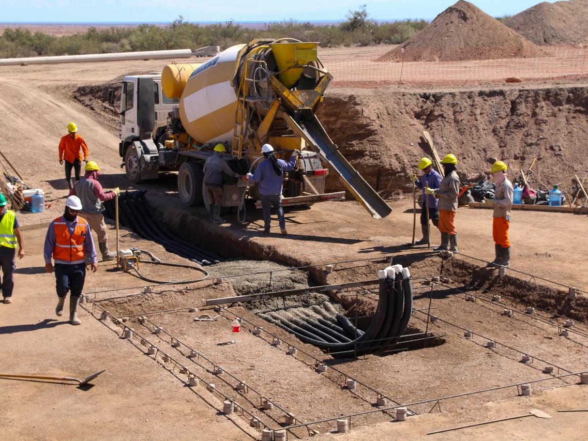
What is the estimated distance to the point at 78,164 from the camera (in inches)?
728

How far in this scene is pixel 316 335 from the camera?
37.7 ft

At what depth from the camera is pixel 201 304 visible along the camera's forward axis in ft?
38.1

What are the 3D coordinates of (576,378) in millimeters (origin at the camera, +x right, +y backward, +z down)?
(3272, -9063, 1824)

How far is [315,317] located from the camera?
12124 millimetres

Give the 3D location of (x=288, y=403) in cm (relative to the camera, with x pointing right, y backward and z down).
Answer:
(-6, -853, 199)

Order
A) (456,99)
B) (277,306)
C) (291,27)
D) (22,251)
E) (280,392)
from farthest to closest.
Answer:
(291,27) → (456,99) → (277,306) → (22,251) → (280,392)

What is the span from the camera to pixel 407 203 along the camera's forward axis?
18.8m

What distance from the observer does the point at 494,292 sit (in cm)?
1231

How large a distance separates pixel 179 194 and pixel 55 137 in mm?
8582

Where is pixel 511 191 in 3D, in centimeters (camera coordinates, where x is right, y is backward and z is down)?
(342, -1233, -46)

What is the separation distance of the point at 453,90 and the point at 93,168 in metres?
13.2

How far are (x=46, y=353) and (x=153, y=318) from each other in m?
2.19

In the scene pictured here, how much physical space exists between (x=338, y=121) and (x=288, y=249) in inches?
290

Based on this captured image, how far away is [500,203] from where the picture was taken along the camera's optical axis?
1213cm

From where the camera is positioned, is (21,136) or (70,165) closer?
(70,165)

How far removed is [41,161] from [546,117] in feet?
46.0

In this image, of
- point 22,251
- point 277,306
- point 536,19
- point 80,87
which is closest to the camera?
point 22,251

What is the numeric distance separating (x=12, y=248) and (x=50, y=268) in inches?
47.3

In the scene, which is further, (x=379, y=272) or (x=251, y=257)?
(x=251, y=257)

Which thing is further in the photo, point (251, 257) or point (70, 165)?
point (70, 165)

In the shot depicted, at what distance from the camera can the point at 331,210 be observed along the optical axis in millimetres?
17686

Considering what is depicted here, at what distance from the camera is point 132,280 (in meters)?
12.0
